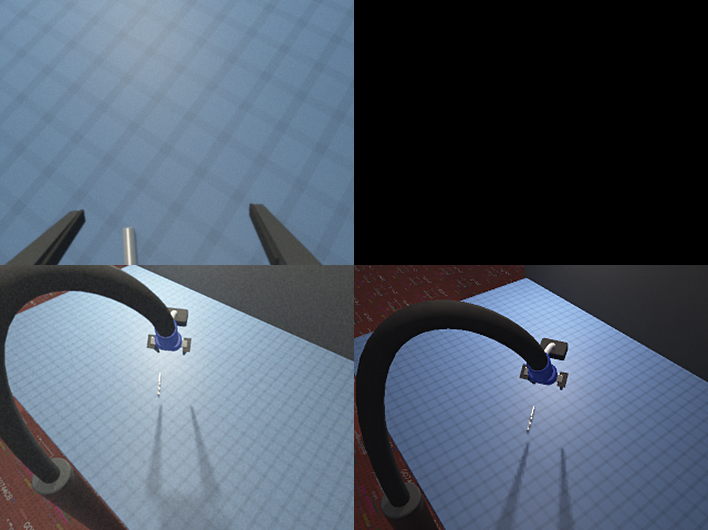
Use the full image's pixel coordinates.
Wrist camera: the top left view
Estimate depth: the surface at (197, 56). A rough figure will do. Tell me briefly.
25 cm.

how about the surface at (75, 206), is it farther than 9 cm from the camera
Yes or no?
yes

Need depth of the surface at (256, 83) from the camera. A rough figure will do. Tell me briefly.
It's about 24 cm away.

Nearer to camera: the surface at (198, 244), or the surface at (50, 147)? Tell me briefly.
The surface at (198, 244) is nearer.

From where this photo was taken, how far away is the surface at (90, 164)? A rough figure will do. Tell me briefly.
It's roughly 23 cm from the lens.

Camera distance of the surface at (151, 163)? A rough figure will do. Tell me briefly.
That's 22 cm.

